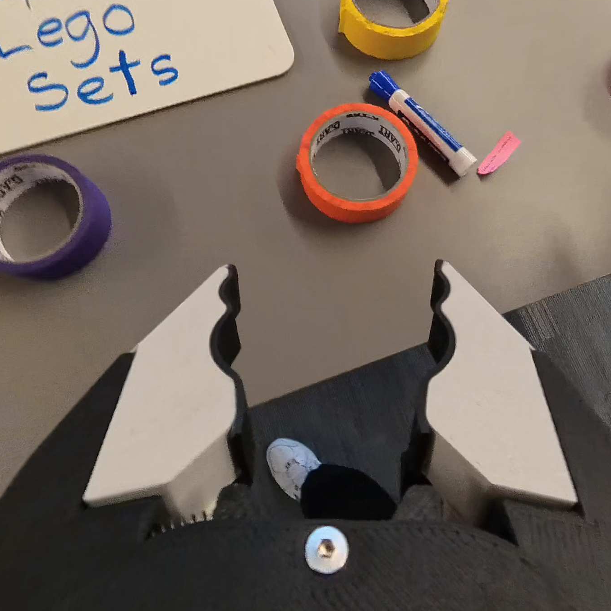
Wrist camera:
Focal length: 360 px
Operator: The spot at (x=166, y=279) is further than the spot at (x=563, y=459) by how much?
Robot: 23.9 cm.
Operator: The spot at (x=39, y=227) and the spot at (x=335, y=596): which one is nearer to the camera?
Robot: The spot at (x=335, y=596).
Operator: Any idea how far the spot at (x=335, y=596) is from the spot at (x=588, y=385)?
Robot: 123.5 cm.
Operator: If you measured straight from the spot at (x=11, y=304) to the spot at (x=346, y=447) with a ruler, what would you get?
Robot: 84.7 cm.
